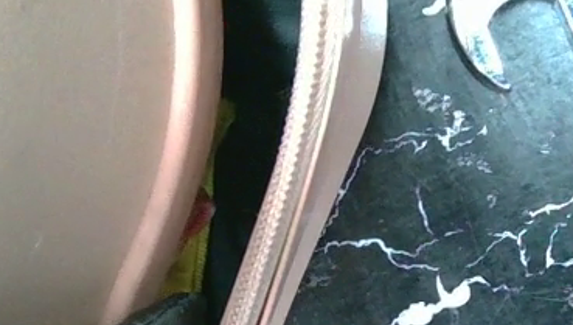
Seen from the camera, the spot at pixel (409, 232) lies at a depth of 23.3cm.
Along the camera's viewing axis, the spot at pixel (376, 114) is 23.5cm out.
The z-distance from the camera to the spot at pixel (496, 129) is 22.2cm.
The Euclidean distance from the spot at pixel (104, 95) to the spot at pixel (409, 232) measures 13.9cm.
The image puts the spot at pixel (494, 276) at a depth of 22.4cm.
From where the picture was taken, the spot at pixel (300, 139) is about 11.9cm away.
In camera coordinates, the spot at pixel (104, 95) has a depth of 12.1cm.
